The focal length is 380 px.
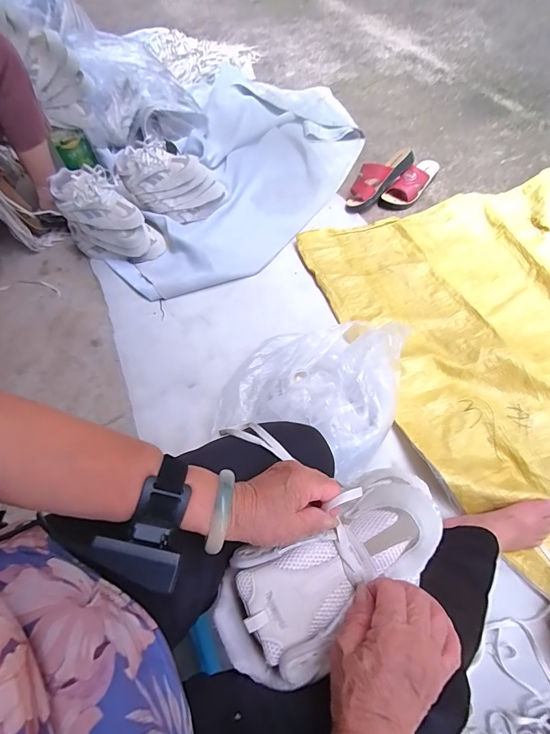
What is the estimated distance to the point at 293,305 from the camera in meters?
0.969

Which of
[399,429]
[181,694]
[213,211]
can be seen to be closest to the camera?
[181,694]

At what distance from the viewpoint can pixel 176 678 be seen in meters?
0.300

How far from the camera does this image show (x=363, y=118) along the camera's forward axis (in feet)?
4.529

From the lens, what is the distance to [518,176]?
118.4 cm

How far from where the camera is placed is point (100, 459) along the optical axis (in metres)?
0.273

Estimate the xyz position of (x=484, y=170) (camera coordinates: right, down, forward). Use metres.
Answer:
(0.672, -0.629, 1.205)

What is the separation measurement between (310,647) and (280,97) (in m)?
1.737

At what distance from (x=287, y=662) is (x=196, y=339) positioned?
2.439ft

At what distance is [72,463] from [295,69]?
75.84 inches

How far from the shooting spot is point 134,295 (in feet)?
3.433

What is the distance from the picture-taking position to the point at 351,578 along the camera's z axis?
1.091 ft

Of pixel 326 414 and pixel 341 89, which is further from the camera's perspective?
pixel 341 89

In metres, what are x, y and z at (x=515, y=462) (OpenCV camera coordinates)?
(0.472, 0.188, 0.737)

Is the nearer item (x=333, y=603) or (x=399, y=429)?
(x=333, y=603)

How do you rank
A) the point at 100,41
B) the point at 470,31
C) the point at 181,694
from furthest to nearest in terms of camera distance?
the point at 470,31 > the point at 100,41 > the point at 181,694

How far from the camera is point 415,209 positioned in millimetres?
1136

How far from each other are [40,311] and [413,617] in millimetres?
1123

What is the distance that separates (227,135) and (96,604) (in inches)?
57.54

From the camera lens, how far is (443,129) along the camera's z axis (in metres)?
1.339

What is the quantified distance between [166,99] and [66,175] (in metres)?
0.551

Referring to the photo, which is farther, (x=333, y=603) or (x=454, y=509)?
(x=454, y=509)

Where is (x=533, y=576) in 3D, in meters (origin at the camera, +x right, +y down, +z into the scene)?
(0.437, 0.354, 0.635)
